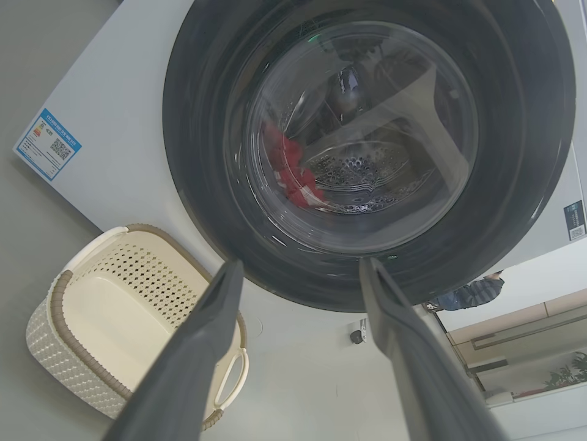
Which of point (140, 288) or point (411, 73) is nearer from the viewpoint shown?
point (411, 73)

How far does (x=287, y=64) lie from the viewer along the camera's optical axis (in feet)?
1.20

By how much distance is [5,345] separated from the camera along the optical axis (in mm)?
364

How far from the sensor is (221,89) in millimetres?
357

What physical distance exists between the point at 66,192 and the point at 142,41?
248 millimetres

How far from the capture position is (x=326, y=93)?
39.4cm

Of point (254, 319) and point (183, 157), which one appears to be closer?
point (183, 157)

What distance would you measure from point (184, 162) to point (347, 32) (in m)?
0.24

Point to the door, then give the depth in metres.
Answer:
(197, 154), 0.379 metres

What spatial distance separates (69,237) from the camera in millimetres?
488

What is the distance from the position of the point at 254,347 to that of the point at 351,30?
1.797 ft

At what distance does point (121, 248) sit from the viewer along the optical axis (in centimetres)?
44.2

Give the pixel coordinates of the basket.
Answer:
(63, 294)

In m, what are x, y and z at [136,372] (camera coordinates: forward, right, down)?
(0.482, -0.264, 0.256)

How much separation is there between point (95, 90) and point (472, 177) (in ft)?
1.56

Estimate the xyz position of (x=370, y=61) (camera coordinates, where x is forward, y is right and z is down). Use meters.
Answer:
(0.360, 0.092, -0.188)

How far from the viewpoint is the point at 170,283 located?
490 millimetres

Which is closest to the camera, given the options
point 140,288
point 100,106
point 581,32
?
point 581,32

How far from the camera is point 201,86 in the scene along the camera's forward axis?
0.34 meters
